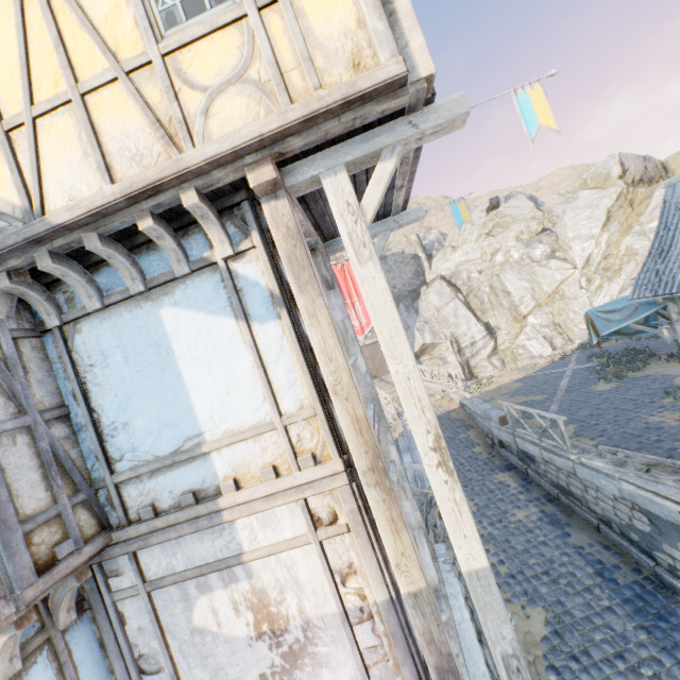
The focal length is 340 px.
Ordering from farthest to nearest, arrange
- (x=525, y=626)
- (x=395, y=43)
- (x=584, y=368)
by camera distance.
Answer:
(x=584, y=368) > (x=525, y=626) > (x=395, y=43)

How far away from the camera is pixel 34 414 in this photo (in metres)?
3.35

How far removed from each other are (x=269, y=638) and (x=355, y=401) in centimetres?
270

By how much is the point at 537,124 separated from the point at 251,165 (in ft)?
8.57

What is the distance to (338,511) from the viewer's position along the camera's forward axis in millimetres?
3400

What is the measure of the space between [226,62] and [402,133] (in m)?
1.59

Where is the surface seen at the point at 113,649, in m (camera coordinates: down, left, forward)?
(3.36, 2.46, 3.69)

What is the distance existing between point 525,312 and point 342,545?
3353cm

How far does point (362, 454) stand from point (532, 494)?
10.6 m

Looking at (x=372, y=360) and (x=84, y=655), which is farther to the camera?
(x=372, y=360)

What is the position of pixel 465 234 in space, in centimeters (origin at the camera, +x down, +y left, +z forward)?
(-1229, -1464, 3953)

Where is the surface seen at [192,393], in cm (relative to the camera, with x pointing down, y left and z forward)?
(56, 154, 355)

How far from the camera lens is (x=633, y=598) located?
7371mm

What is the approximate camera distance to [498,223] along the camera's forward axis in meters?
38.6

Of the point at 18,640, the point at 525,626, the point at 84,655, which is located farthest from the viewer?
the point at 525,626

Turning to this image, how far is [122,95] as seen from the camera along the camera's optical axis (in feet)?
9.59

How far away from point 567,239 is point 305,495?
3494cm

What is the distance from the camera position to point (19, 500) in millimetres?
3037

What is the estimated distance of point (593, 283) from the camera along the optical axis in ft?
90.7

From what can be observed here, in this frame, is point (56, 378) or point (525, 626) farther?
point (525, 626)

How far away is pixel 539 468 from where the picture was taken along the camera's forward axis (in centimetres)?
1116

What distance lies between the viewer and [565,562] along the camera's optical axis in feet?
28.2

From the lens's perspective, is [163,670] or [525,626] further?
[525,626]
